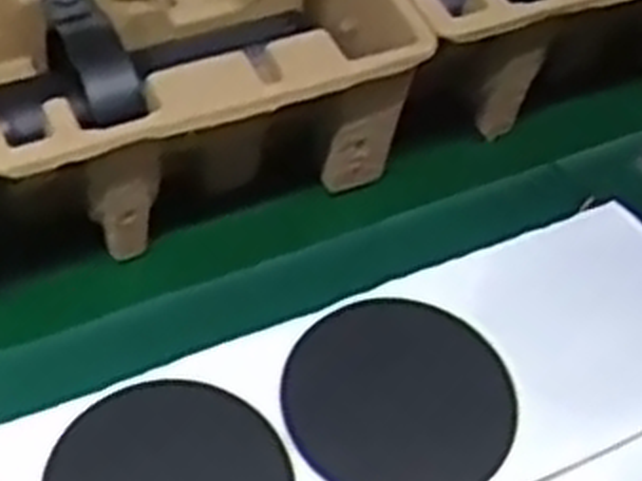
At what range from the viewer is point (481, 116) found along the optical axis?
669 mm

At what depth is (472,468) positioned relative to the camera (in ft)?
1.548

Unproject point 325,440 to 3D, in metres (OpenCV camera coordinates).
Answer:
(0.002, 0.078, 0.464)

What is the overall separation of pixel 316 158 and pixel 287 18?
0.077m

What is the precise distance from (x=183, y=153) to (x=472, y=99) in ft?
0.551

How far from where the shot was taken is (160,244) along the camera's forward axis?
0.650 meters

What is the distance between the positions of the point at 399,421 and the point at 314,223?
21.1 centimetres

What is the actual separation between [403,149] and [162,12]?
0.156 meters

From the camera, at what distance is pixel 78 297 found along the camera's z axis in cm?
63.0

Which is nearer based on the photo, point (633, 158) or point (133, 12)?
point (133, 12)

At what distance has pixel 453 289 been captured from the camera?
1.706 ft

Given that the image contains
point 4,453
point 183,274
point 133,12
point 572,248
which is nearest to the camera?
point 4,453

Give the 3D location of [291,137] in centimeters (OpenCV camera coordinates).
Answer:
(-1.6, -5.5, 63.6)

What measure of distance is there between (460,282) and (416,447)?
0.277ft

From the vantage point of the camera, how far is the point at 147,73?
560mm

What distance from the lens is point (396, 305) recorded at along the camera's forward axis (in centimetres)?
50.9

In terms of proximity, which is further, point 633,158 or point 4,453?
point 633,158

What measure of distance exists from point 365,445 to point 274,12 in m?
0.260

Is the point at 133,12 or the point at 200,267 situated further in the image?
the point at 200,267

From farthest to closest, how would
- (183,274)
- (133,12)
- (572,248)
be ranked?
(183,274) > (133,12) > (572,248)

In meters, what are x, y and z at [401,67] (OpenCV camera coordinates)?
(0.039, -0.083, 0.570)

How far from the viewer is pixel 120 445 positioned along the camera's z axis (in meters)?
0.467

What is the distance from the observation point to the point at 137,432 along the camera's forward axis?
1.541 feet
